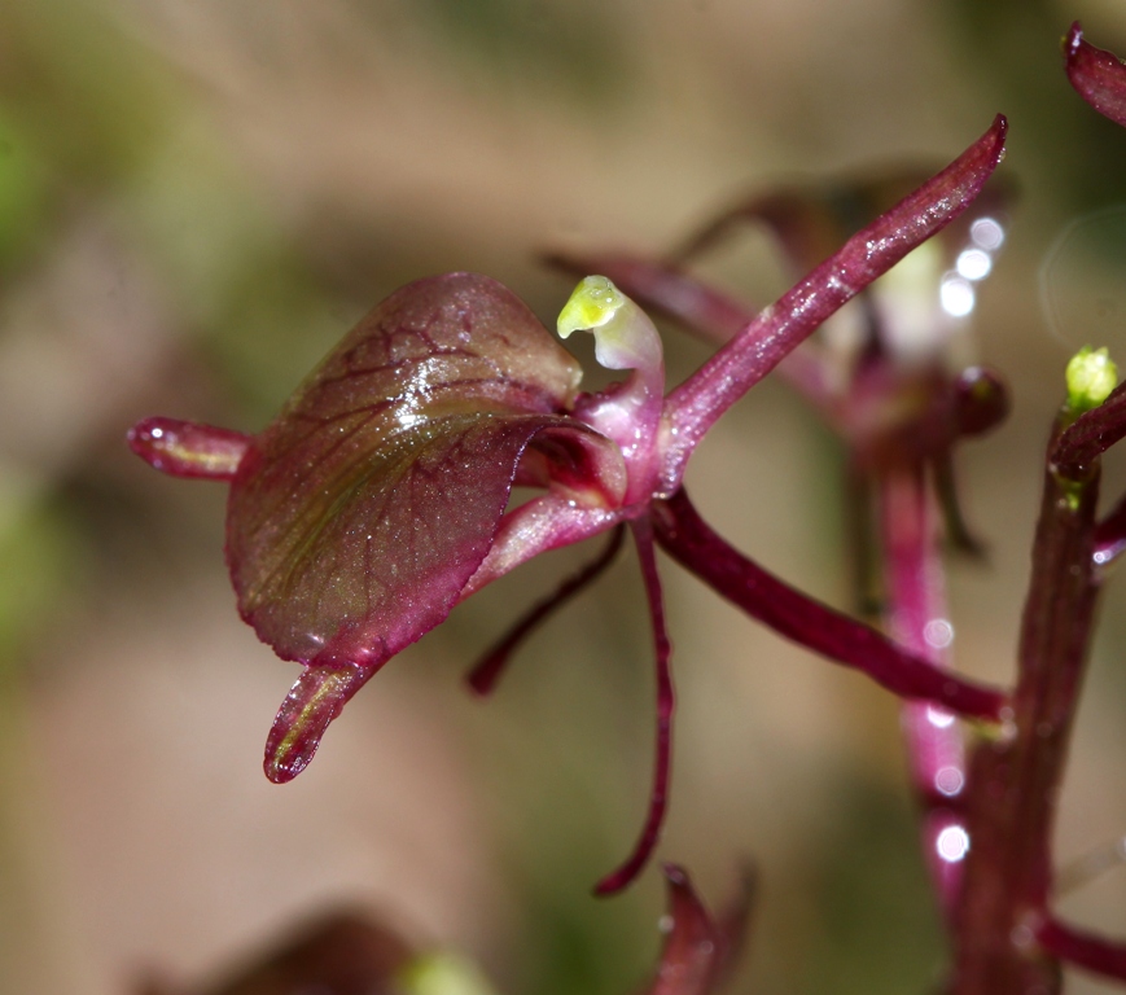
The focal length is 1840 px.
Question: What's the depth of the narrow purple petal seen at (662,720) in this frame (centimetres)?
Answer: 4.0

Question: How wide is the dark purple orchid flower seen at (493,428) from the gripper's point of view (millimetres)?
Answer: 13

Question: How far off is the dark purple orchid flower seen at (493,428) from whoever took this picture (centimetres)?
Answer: 3.7

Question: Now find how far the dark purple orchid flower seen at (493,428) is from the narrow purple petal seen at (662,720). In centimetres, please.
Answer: 0.8

